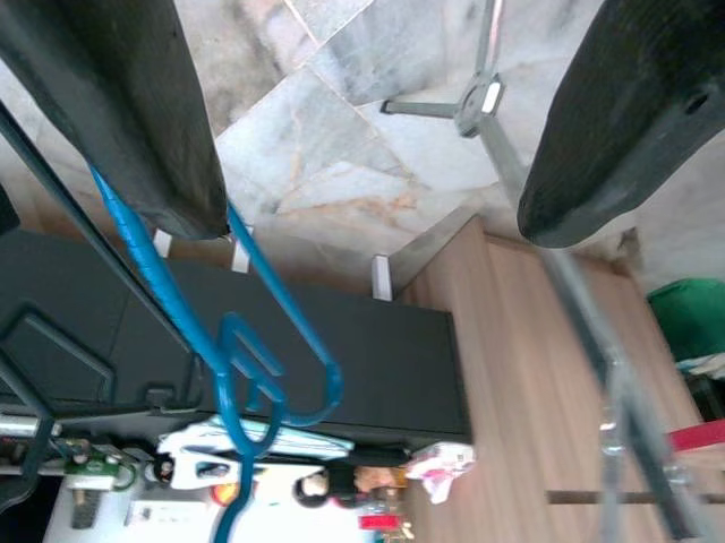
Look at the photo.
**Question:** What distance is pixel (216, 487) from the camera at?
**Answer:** About 106.9 cm.

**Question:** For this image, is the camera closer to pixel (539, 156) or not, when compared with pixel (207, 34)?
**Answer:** Yes.

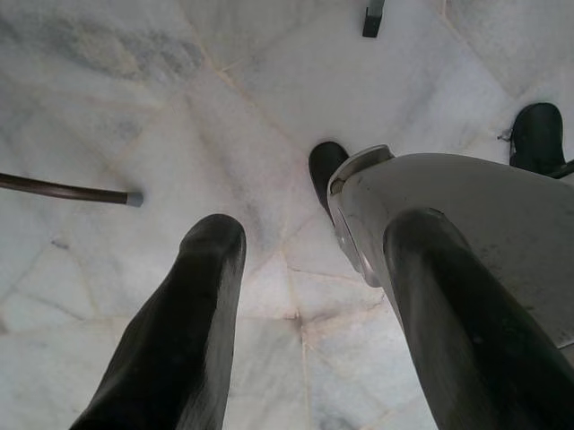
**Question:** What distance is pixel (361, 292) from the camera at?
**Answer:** About 62.6 cm.

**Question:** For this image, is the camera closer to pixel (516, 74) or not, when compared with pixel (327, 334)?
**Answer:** Yes.

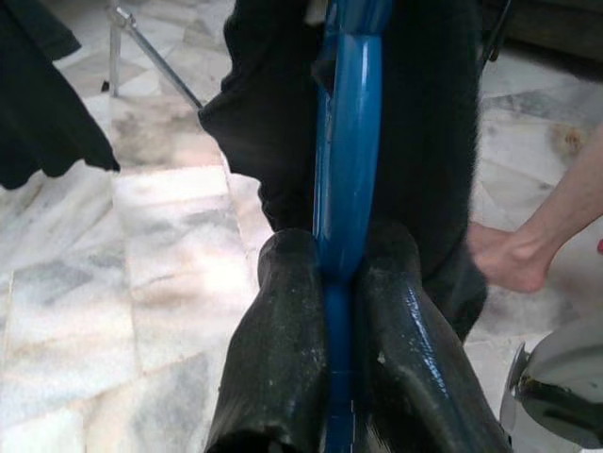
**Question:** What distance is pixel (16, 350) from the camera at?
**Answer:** About 80.8 cm.

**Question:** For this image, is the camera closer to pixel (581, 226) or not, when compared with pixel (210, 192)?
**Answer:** Yes.

